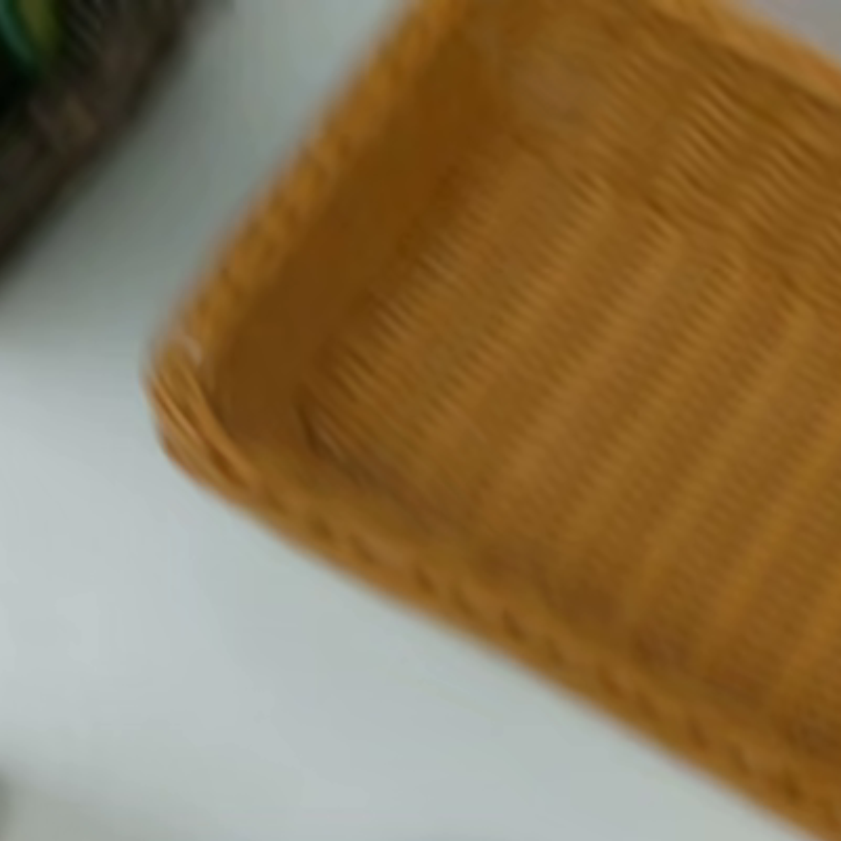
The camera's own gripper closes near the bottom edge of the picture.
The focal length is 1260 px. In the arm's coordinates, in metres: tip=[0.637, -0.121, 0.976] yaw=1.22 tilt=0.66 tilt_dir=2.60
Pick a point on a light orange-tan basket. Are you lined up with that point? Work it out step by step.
Light orange-tan basket: pixel (623, 336)
Spot straight below the gripper: (263, 837)
Gap right in the image ≈ 0.110 m
Gap up in the image ≈ 0.150 m
Image right, in the arm's axes = (cos(yaw), sin(yaw)) = (cos(1.22), sin(1.22)) = (0.344, 0.939)
Image up, in the arm's axes = (-sin(yaw), cos(yaw)) = (-0.939, 0.344)
Move = gap right × image right + gap up × image up = 0.110 × (0.344, 0.939) + 0.150 × (-0.939, 0.344) = (-0.103, 0.155) m
Target = tip + move = (0.637, -0.121) + (-0.103, 0.155) = (0.534, 0.034) m
Length of the move = √((-0.103)² + 0.155²) = 0.186 m
Lined up (within 0.02 m)? 0.186 ≥ 0.02, so no
